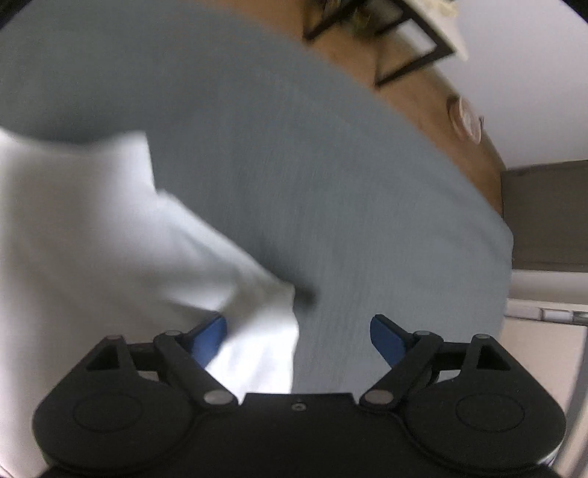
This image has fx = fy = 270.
Operator: The spot at (x=407, y=206) and the spot at (x=351, y=379): which is further from the camera? Tell me briefly.
Robot: The spot at (x=407, y=206) is deeper.
Operator: From the camera's point of view, which is nearer: the spot at (x=340, y=99) or the spot at (x=189, y=313)? Tell me briefly.
Robot: It's the spot at (x=189, y=313).
Operator: Is it the case that the spot at (x=412, y=302) lies farther from the camera than the spot at (x=235, y=89)? (yes/no)
Robot: yes
Operator: From where this photo was taken, how far away is the spot at (x=249, y=212)? Measure in centimeters. Tell me briefly.
Robot: 14.9 cm or so.
